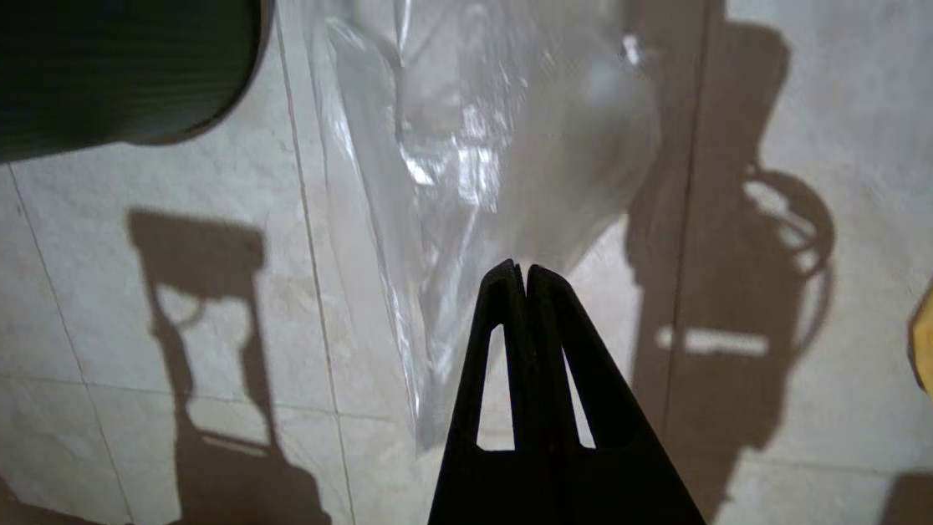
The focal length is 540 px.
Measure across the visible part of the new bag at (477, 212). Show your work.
Real size ≈ 24.9 cm
Endpoints: (329, 230), (636, 193)
Apparent size = √((636 - 329)² + (230 - 193)²) = 309 px
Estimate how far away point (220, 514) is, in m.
0.625
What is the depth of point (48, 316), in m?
0.568
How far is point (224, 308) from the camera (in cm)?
51.2
